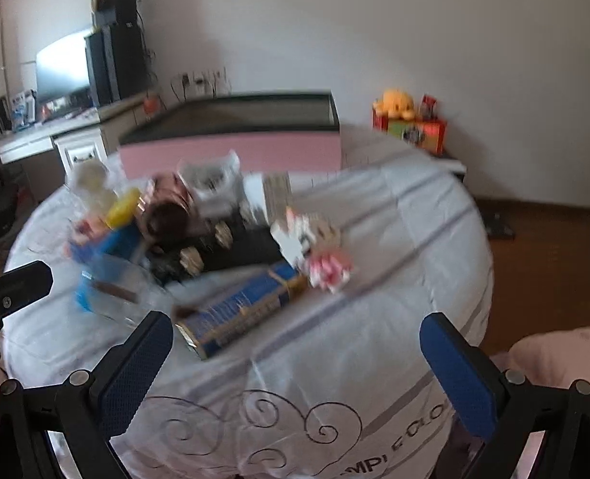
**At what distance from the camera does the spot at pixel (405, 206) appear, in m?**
0.263

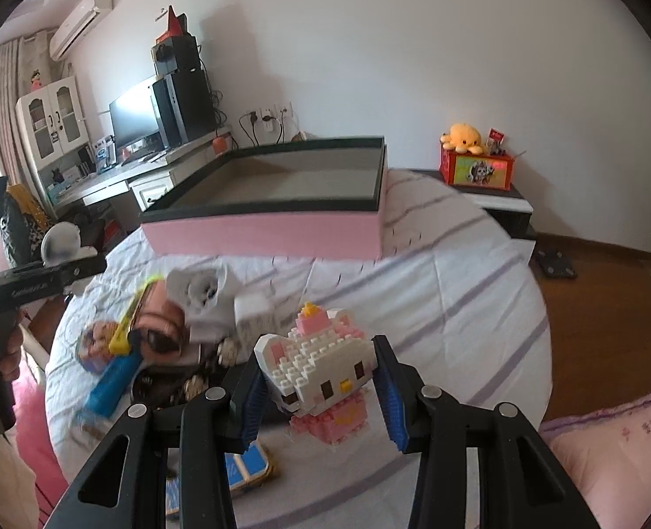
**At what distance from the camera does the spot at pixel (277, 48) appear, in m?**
0.998

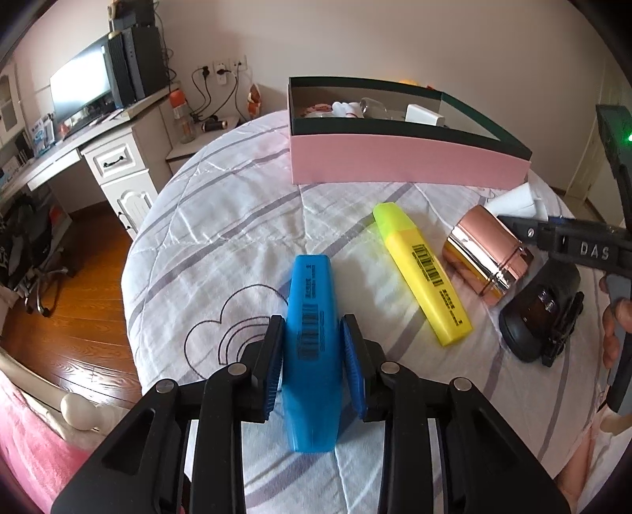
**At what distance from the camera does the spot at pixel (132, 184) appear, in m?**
0.774

